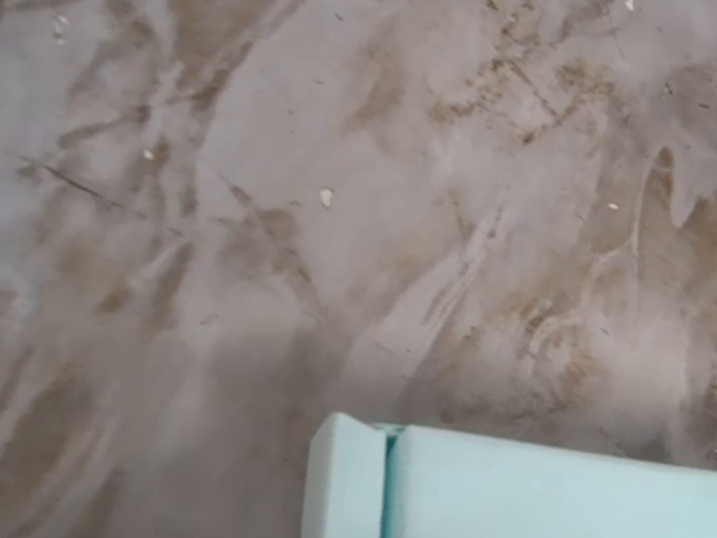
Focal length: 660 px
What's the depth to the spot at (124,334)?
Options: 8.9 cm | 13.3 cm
13.3 cm

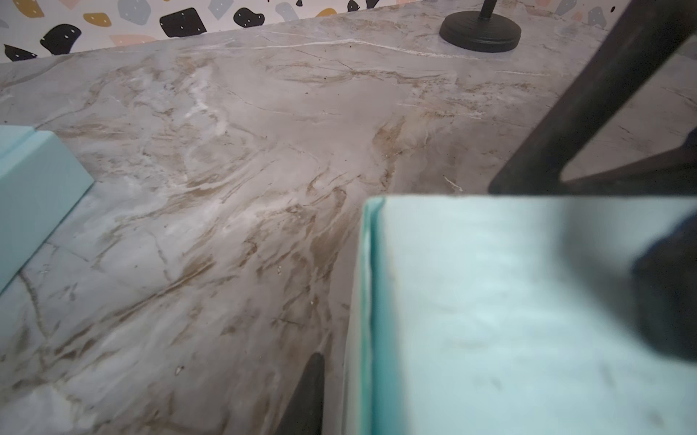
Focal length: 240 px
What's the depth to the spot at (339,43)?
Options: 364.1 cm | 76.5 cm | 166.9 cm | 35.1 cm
35.1 cm

